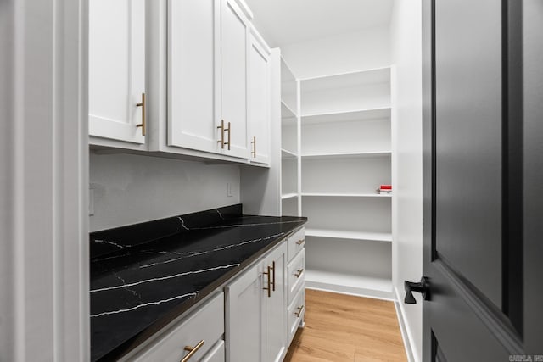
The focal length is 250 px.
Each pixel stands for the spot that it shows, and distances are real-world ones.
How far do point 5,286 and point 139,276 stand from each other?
666 millimetres

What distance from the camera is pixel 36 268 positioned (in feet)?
0.97

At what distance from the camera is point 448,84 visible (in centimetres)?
59

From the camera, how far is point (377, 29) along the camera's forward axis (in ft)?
9.27

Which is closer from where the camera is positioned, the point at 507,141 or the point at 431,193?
the point at 507,141

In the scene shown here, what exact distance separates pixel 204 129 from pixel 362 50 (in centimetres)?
243

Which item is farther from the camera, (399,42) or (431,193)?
(399,42)

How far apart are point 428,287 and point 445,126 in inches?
17.5

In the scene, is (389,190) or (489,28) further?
(389,190)

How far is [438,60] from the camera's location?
0.66 metres

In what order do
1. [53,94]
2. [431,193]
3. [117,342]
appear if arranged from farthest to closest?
[431,193] → [117,342] → [53,94]

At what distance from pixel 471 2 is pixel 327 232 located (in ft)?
8.48

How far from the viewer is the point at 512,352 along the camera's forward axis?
36cm

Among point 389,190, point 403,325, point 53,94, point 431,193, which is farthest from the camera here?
point 389,190

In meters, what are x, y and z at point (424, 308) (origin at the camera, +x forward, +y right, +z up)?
(0.78, 0.47, -0.39)

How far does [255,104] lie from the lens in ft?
6.61

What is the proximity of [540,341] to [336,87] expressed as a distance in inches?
118

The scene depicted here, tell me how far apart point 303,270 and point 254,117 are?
132 centimetres

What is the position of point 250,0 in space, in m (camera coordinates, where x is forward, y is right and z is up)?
(2.44, -0.20, 1.73)

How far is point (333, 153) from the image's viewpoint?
2.75m

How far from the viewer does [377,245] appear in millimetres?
2861

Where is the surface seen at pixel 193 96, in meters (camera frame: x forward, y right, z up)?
(1.24, -0.38, 0.41)

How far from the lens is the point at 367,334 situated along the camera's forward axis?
6.63 feet
